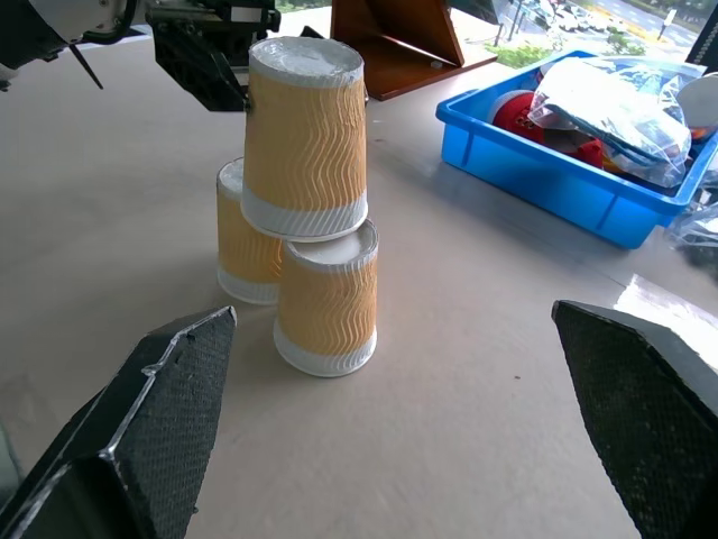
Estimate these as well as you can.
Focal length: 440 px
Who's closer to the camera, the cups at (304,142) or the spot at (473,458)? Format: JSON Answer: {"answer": "cups at (304,142)"}
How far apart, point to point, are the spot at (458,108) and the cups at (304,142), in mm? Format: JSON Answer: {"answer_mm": 310}
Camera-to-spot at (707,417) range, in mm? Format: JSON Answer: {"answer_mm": 59}
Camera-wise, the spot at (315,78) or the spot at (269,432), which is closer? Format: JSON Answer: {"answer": "spot at (315,78)"}
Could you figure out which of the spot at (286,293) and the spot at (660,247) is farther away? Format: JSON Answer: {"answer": "spot at (660,247)"}
